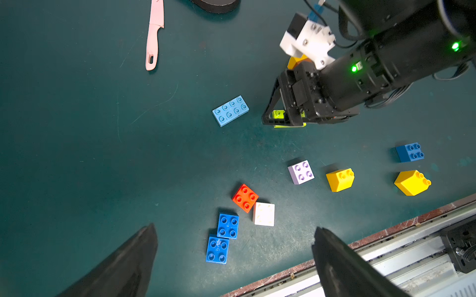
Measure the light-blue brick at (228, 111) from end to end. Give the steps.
True size ≈ 6.2 cm
Opposite edges: (216, 119), (245, 102)
Size in pixels = √((245 − 216)² + (119 − 102)²) = 34 px
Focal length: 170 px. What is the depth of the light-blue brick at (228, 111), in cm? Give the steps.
Distance from the camera = focal length × true size / size in pixels = 170 × 6.2 / 34 = 31.0 cm
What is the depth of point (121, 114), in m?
0.293
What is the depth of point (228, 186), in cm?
28.7
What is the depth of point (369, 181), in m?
0.320
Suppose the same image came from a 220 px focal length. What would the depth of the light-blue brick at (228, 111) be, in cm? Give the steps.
Distance from the camera = focal length × true size / size in pixels = 220 × 6.2 / 34 = 40.1 cm
